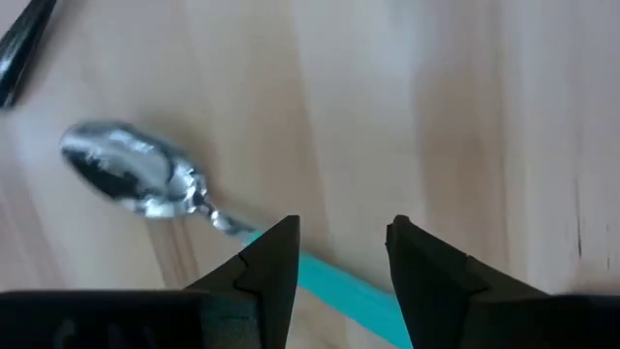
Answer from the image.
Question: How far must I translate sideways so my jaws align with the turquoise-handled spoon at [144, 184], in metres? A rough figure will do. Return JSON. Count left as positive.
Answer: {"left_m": 0.08}

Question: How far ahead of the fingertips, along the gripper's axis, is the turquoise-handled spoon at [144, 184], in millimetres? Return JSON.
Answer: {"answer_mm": 26}

